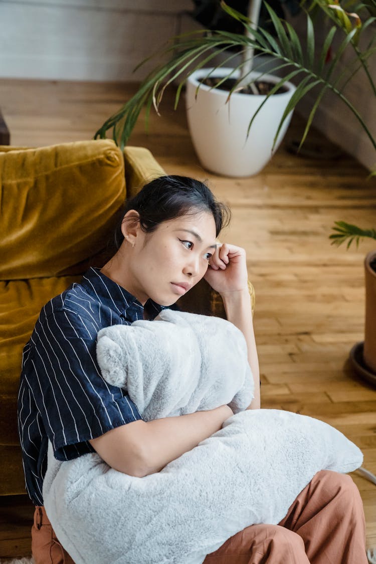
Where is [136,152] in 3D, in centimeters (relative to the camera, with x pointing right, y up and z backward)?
(-15, 39, -192)

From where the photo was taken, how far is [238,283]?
140cm

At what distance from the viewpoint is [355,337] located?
248cm

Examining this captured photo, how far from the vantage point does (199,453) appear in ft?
3.47

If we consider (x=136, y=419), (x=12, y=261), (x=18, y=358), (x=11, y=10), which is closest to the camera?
(x=136, y=419)

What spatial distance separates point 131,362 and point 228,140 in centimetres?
273

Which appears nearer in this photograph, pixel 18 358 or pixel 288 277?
pixel 18 358

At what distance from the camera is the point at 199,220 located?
1210 millimetres

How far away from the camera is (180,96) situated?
5.11 metres

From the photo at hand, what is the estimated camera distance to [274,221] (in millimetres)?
3297

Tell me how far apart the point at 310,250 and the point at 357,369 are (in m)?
0.93

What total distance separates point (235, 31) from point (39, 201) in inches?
105

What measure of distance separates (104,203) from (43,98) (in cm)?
318

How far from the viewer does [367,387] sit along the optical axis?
7.29 feet

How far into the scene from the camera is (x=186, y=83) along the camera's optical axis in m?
4.07

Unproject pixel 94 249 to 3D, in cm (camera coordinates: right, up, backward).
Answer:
(-26, 9, -179)

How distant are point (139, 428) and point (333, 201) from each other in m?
2.81

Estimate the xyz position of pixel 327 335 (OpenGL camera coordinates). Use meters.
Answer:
(0.54, -0.21, -2.47)

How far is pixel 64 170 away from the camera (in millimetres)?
1729

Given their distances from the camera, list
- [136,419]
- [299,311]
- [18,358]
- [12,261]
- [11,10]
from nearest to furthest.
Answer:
[136,419], [18,358], [12,261], [299,311], [11,10]

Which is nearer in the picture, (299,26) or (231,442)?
(231,442)

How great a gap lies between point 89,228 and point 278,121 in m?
2.14

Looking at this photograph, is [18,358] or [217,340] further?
[18,358]
